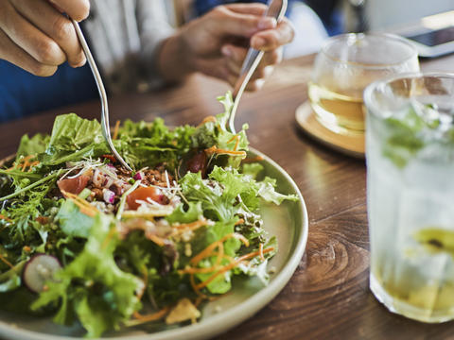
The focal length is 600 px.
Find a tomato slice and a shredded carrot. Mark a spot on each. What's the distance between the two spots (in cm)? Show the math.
Tomato slice: pixel (145, 196), depth ~ 39.4 cm
Shredded carrot: pixel (232, 266), depth ~ 35.0 cm
Offset in the image plane ~ 6.7 cm
Depth offset = 39.4 - 35.0 = 4.4 cm
Distance = sqrt(offset in the image plane**2 + depth offset**2) = sqrt(6.7**2 + 4.4**2) = 8.0 cm
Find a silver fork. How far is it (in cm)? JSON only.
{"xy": [102, 95], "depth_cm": 42.4}
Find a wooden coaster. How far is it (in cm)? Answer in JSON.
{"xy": [328, 135], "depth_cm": 52.4}
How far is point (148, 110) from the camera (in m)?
0.601
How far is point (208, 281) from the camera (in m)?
0.345
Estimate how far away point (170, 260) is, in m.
0.351
